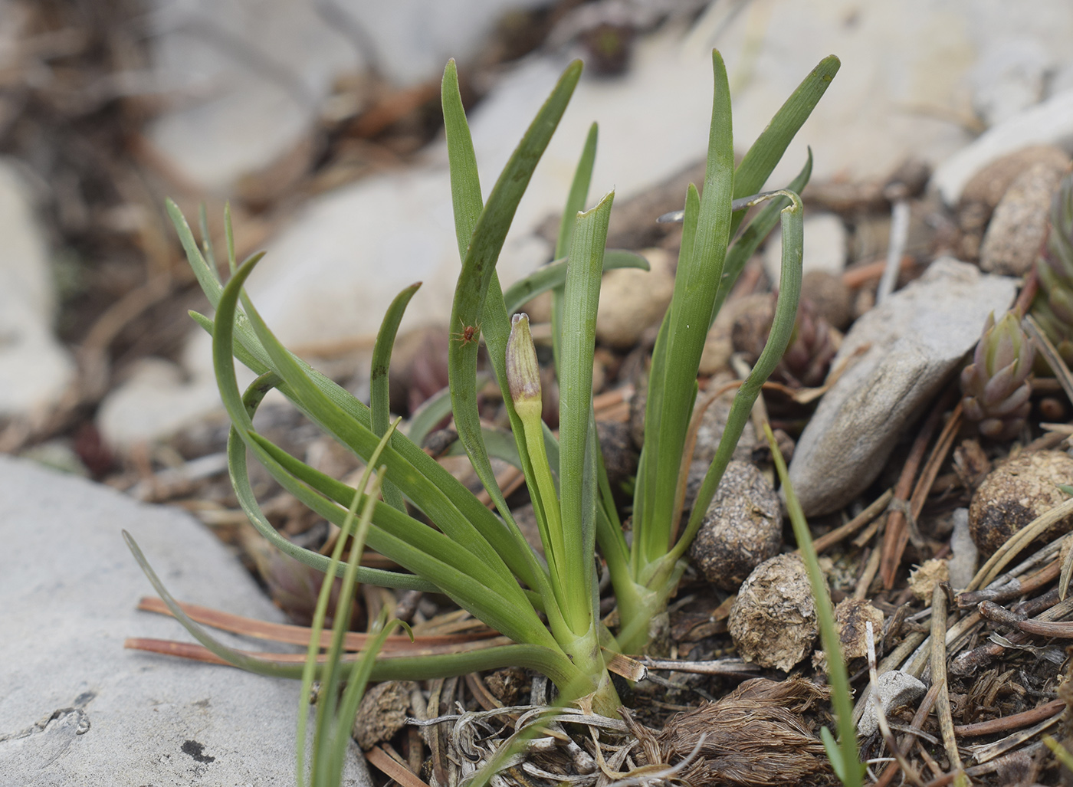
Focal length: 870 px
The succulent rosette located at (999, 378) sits 96 mm from the camera.
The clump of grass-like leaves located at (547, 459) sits 90 mm from the camera.
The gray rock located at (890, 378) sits 97 mm from the camera.
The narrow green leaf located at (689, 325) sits 84 mm from the camera.
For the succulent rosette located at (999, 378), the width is 8 mm.
